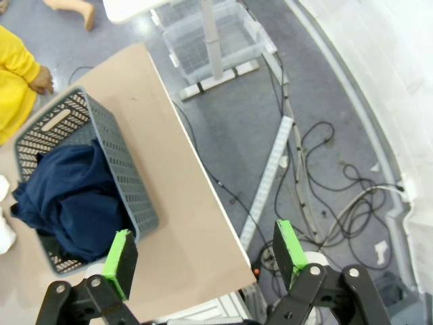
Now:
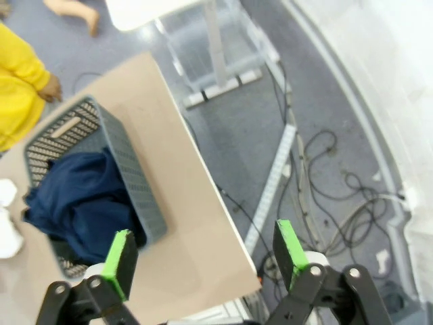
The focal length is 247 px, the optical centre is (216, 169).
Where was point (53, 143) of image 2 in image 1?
[43, 137]
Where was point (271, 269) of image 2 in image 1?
[268, 260]
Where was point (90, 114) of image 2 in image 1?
[80, 105]
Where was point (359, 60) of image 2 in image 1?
[357, 51]
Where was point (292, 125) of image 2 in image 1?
[289, 117]
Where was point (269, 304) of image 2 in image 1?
[267, 295]
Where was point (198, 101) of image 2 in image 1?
[194, 93]
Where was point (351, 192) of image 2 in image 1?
[349, 183]
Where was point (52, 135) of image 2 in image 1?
[42, 128]
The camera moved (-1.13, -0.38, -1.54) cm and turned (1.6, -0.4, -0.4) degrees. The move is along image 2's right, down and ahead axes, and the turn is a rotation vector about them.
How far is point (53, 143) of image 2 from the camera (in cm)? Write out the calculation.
Same point in image 1: (43, 137)
Lens distortion: too large to triangulate
Depth by eye ≈ 47.3 cm
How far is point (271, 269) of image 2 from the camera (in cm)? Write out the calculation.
Same point in image 1: (268, 260)
Lens distortion: too large to triangulate
Depth by eye ≈ 130.4 cm
